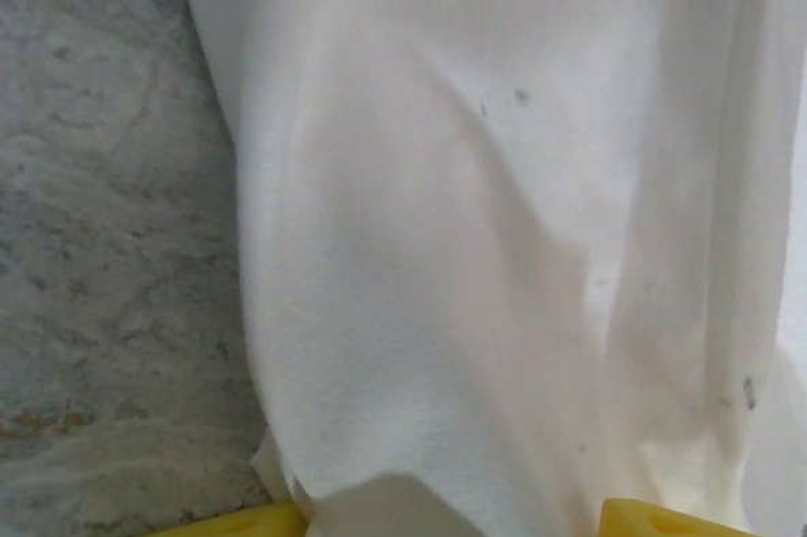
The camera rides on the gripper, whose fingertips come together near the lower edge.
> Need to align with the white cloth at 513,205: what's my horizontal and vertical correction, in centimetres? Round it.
right: 1, then up: 5
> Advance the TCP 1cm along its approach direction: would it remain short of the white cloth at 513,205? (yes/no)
Yes.
